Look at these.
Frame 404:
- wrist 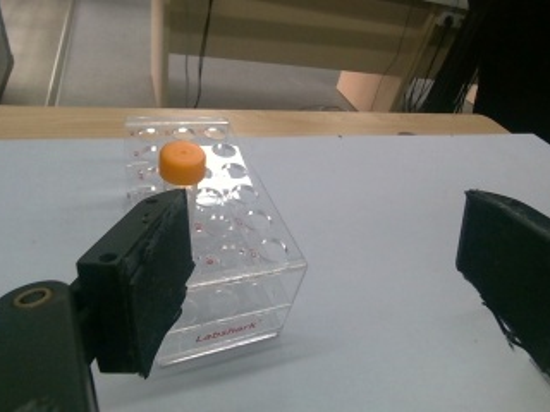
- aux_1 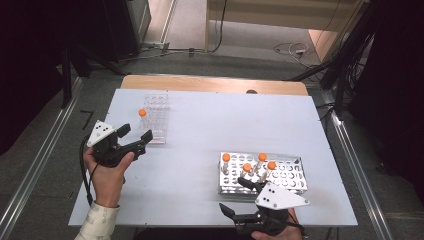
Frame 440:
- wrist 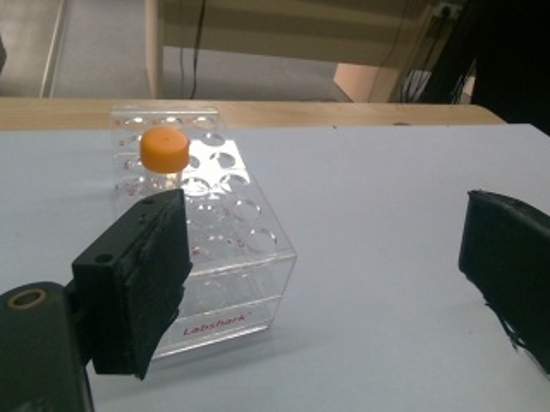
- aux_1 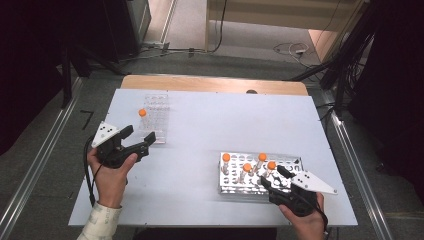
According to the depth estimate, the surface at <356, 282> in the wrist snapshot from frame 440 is 0.285 m from the camera.
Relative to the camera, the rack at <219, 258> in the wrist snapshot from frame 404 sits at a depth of 0.195 m.
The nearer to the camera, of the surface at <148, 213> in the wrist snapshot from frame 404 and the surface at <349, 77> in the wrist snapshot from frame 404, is the surface at <148, 213> in the wrist snapshot from frame 404.
